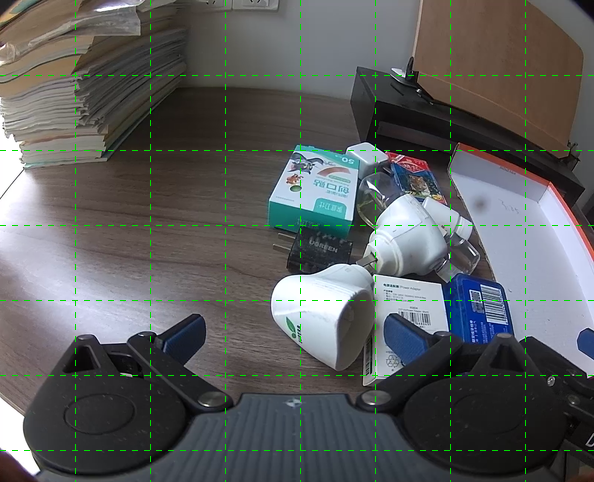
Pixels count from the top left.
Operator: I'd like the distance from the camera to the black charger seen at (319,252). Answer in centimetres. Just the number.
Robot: 20.6
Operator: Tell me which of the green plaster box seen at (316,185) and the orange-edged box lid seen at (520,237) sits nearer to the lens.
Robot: green plaster box
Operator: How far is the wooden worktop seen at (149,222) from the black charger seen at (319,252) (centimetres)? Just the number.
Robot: 16.1
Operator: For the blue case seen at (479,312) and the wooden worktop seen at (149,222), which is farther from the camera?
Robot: wooden worktop
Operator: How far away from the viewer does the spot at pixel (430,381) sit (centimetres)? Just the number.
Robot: 7.1
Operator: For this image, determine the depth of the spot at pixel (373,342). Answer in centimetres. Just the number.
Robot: 16.2
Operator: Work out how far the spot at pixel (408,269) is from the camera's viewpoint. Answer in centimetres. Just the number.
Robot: 19.8
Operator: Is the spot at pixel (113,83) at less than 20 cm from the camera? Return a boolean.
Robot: false
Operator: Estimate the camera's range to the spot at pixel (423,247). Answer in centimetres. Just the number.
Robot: 19.3
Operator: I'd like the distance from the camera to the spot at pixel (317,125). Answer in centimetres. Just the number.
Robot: 38.2
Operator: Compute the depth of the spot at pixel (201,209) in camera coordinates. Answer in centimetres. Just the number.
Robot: 25.1
